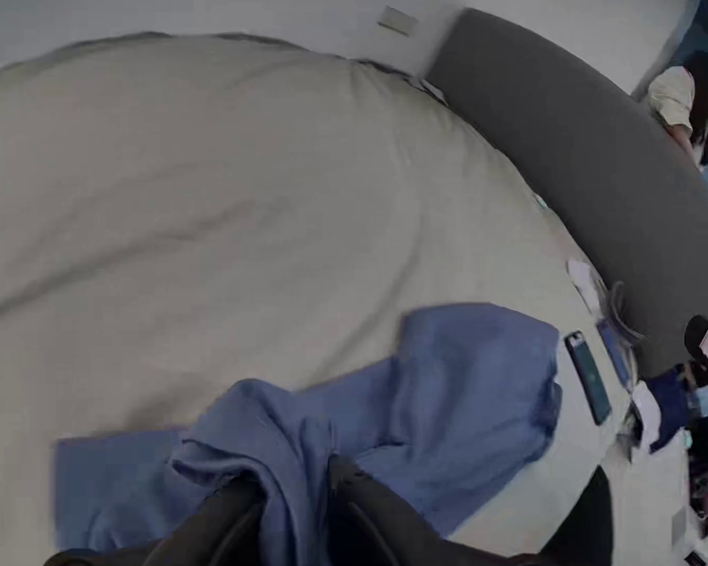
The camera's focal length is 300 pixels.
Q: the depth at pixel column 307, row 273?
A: 0.252 m
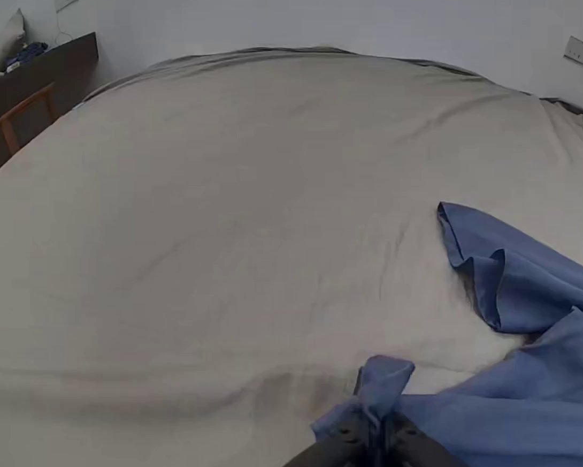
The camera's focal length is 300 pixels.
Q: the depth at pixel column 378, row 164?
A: 0.333 m
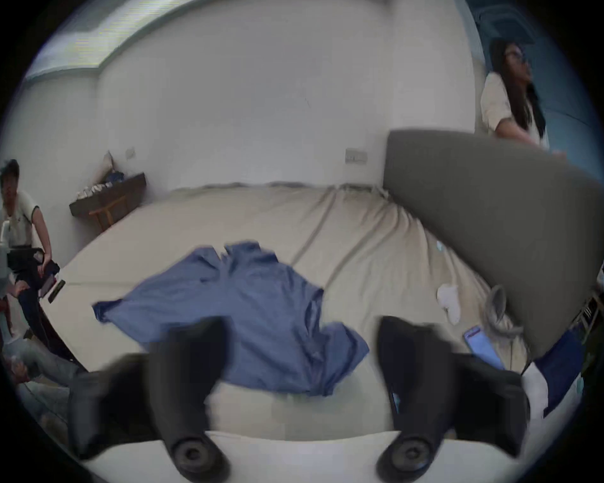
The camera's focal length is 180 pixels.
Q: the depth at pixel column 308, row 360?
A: 0.287 m
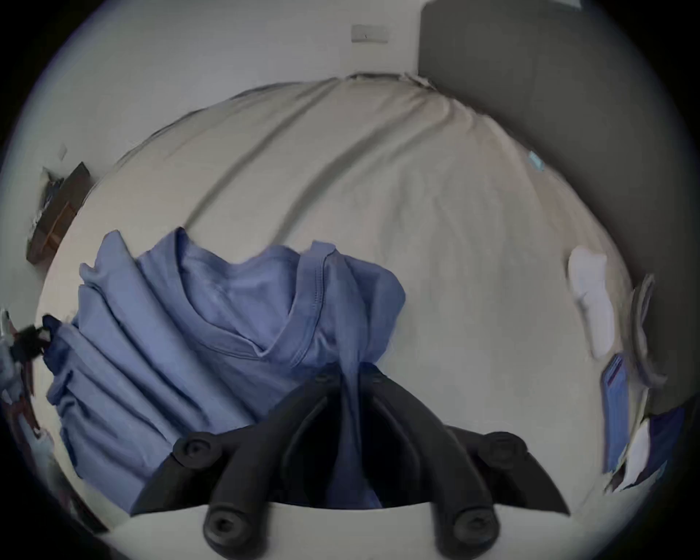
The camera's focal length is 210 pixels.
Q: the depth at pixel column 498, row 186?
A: 0.222 m
